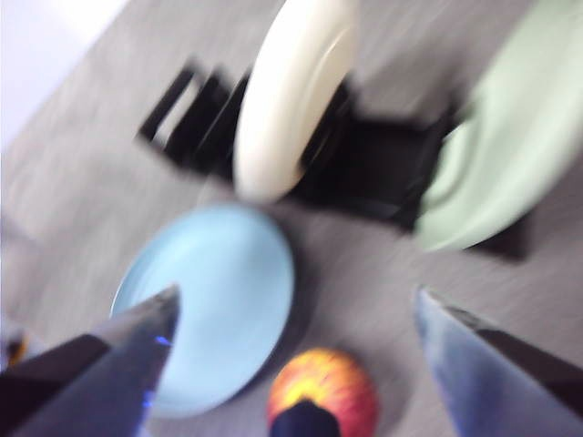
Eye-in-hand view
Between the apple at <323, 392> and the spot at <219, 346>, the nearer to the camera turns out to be the apple at <323, 392>.
